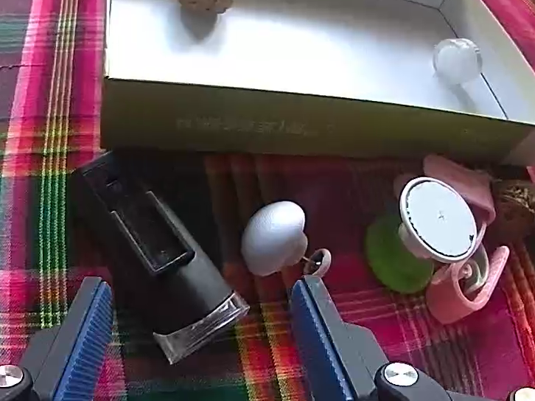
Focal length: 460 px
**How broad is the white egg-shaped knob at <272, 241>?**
0.022 m

